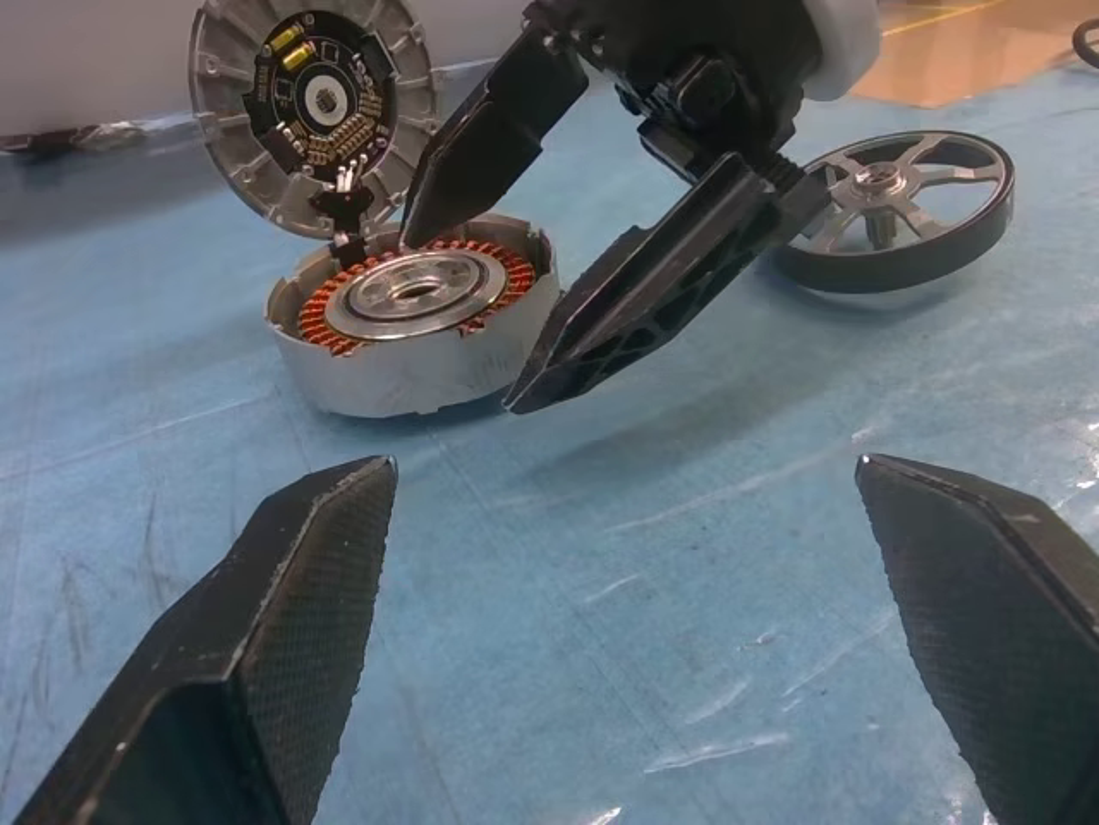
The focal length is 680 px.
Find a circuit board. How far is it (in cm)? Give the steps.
Location: (321, 110)
Edge pixels: (255, 77), (393, 116)
Apparent size = √((393 - 255)² + (116 - 77)²) = 143 px
True size ≈ 4.7 cm
Distance from the camera = focal length · true size / apparent size = 680 · 4.7 / 143 = 22.3 cm
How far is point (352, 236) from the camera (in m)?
0.242
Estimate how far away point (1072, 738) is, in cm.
6.2
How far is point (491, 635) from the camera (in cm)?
13.9
